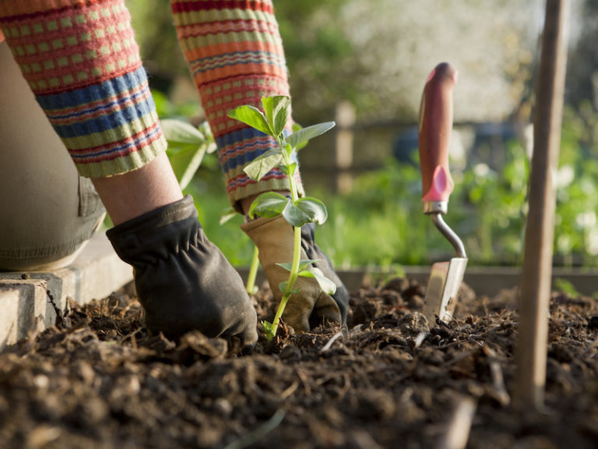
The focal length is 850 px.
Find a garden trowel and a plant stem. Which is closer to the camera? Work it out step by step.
Garden trowel: pixel (439, 189), depth: about 82.8 cm
Plant stem: pixel (294, 251), depth: about 74.1 cm
Compare the depths: 74.1 < 82.8
Closer: plant stem
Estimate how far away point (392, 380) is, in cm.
63.4
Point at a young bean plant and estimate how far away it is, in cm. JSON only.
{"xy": [277, 200], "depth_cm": 72.3}
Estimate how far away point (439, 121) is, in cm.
81.7
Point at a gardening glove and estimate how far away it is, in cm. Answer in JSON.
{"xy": [183, 275], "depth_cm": 70.0}
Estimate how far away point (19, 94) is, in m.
0.832
